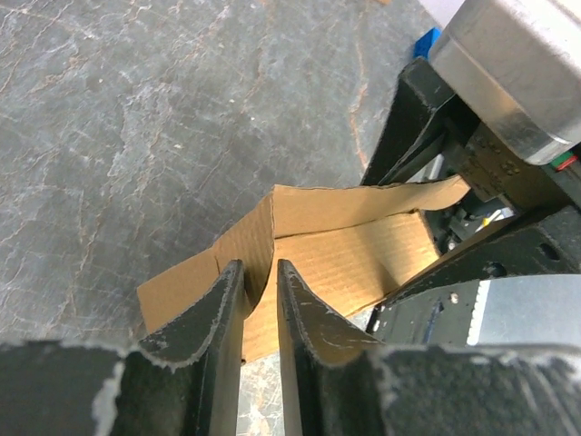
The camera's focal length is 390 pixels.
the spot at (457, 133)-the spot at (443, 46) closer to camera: the spot at (443, 46)
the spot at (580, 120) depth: 9 cm
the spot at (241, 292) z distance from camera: 13 cm
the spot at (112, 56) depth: 30 cm
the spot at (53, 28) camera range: 28 cm
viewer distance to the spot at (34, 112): 25 cm
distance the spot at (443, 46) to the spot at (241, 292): 9 cm
